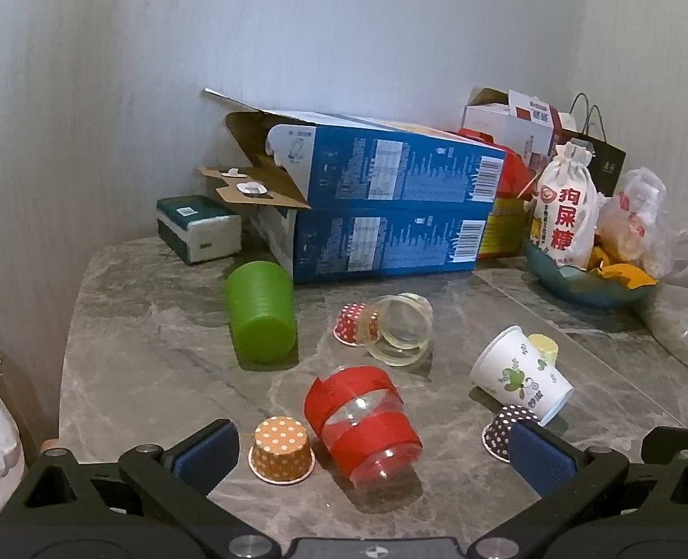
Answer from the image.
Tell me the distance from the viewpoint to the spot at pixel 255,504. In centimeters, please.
24.9 centimeters
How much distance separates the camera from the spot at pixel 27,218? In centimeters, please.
54.0 centimeters
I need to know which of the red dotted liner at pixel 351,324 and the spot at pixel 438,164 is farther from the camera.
the spot at pixel 438,164
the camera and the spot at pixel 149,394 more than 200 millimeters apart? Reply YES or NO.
YES
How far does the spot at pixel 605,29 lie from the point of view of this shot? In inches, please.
32.6 inches
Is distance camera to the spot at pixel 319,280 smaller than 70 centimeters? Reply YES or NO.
YES
